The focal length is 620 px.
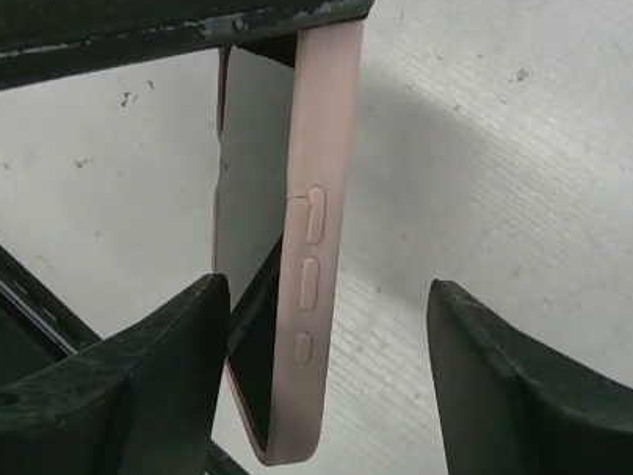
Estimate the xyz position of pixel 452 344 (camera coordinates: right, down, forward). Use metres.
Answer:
(0.027, 0.021, 0.124)

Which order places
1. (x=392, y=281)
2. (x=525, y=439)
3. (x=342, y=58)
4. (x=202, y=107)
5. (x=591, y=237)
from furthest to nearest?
(x=202, y=107) > (x=392, y=281) > (x=591, y=237) > (x=342, y=58) > (x=525, y=439)

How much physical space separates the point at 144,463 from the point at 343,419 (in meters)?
0.200

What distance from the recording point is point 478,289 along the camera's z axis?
10.45 inches

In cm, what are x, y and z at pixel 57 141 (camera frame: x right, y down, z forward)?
(-14.2, -5.3, 34.1)

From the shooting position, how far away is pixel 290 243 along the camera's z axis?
4.55 inches

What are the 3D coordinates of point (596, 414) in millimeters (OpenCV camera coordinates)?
(32, 20, 70)

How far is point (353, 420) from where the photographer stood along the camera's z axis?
0.280 meters

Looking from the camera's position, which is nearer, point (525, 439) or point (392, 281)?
point (525, 439)

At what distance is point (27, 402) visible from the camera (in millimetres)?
75

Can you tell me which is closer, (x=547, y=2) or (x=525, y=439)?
(x=525, y=439)

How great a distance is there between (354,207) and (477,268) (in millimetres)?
62

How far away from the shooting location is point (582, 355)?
0.251m

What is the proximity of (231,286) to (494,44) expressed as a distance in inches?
7.19

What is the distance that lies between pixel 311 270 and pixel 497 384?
0.137ft

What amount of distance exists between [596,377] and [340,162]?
55mm

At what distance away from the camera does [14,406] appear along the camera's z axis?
7.4 centimetres

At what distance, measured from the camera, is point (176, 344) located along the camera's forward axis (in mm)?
107

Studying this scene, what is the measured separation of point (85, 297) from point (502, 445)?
282 mm

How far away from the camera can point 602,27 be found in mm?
255

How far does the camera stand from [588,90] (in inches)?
10.05

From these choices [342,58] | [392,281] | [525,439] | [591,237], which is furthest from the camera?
[392,281]

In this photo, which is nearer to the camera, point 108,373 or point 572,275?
point 108,373
